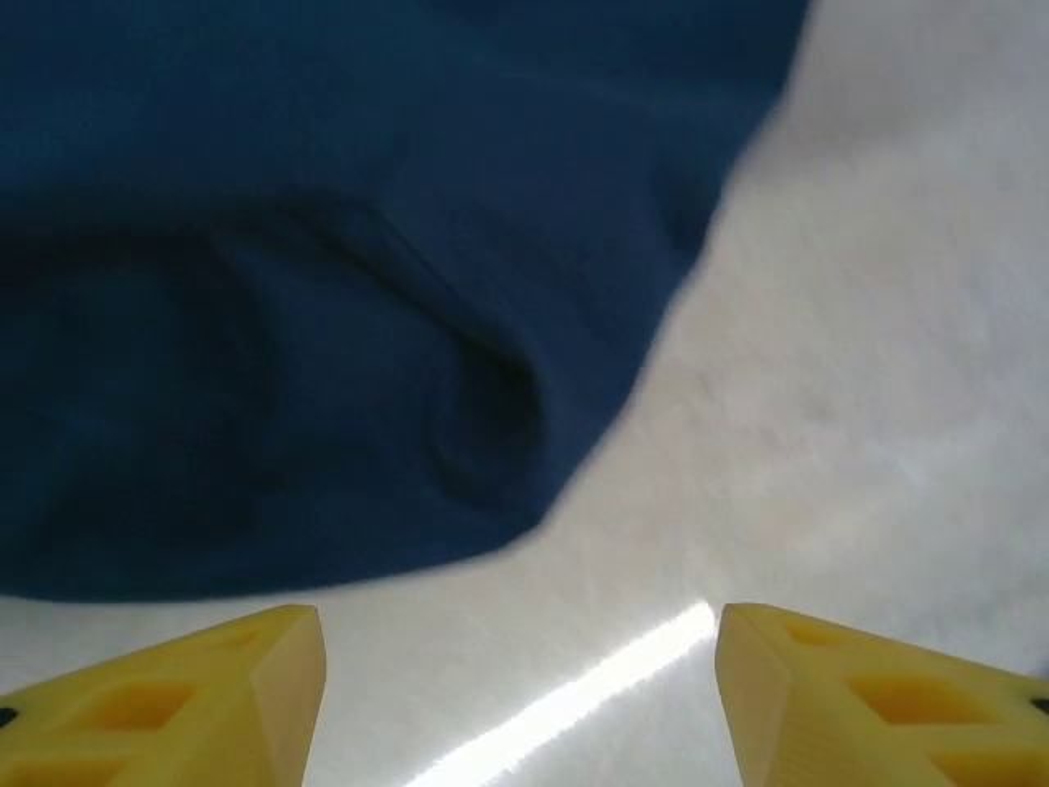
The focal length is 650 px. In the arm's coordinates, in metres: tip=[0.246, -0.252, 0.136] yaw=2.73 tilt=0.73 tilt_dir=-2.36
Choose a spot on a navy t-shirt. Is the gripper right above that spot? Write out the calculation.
Navy t-shirt: at (328, 279)
Spot straight below the gripper: (400, 584)
Gap right in the picture ≈ -0.027 m
Gap up in the picture ≈ 0.085 m
Picture right, in the arm's axes = (cos(yaw), sin(yaw)) = (cos(2.73), sin(2.73)) = (-0.916, 0.400)
Picture up, in the arm's axes = (-sin(yaw), cos(yaw)) = (-0.400, -0.916)
Move = gap right × picture right + gap up × picture up = -0.027 × (-0.916, 0.400) + 0.085 × (-0.400, -0.916) = (-0.009, -0.089) m
Target = tip + move = (0.246, -0.252) + (-0.009, -0.089) = (0.237, -0.341) m
Distance to move = √((-0.009)² + (-0.089)²) = 0.089 m
Lined up (within 0.02 m)? 0.089 ≥ 0.02, so no
